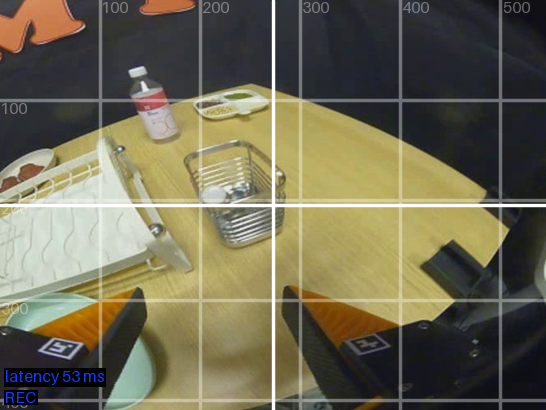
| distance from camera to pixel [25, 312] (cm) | 17.5 |
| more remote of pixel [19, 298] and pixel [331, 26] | pixel [331, 26] |
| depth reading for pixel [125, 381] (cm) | 15.8 |
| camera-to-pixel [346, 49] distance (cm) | 78.0 |
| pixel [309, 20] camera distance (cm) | 71.0 |
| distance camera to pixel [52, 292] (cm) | 19.5 |
